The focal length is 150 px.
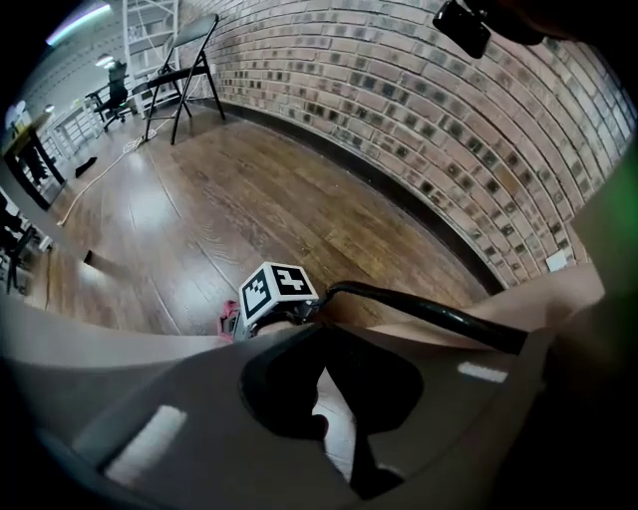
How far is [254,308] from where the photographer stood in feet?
0.539

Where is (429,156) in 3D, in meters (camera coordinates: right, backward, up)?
(0.390, -0.430, 0.343)

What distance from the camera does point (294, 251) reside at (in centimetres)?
42.1

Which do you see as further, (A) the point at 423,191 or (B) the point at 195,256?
(A) the point at 423,191

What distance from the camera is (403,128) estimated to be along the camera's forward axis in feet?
1.378

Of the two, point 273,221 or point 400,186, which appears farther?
point 400,186

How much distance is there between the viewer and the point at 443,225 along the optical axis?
0.549 meters

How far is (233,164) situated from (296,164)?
0.270m

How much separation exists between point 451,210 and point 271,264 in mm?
684

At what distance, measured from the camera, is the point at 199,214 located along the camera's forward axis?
1.293 ft

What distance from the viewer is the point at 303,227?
1.528 feet

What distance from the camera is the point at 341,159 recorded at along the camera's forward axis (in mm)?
654

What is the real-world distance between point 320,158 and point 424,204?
0.520 metres

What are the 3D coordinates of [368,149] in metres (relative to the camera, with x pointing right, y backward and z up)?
(0.194, -0.555, 0.427)

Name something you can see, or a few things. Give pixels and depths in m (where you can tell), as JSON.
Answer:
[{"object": "brick wall", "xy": [448, 128]}, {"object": "cloth", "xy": [229, 319], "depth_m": 0.215}, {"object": "folding chair", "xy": [184, 60]}]

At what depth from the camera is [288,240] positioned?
1.423 ft

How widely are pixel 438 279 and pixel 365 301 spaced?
33.6 centimetres

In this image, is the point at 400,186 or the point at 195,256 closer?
the point at 195,256
